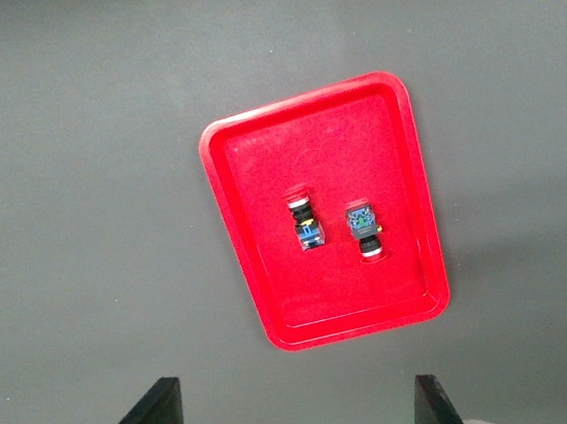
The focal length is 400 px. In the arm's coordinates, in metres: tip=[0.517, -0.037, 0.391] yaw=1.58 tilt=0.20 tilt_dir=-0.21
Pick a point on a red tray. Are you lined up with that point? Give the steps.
Red tray: pixel (261, 166)
Going straight down, the gripper lands at: (329, 215)
Gap right in the picture ≈ -0.088 m
Gap up in the picture ≈ 0.069 m
Picture right, in the arm's axes = (cos(yaw), sin(yaw)) = (cos(1.58), sin(1.58)) = (-0.009, 1.000)
Picture up, in the arm's axes = (-sin(yaw), cos(yaw)) = (-1.000, -0.009)
Move = gap right * picture right + gap up * picture up = -0.088 * (-0.009, 1.000) + 0.069 * (-1.000, -0.009) = (-0.068, -0.089) m
Goal = tip + move = (0.517, -0.037) + (-0.068, -0.089) = (0.449, -0.126) m
Length of the move = sqrt((-0.068)^2 + (-0.089)^2) = 0.112 m
Lined up (within 0.02 m)? 0.112 >= 0.02, so no
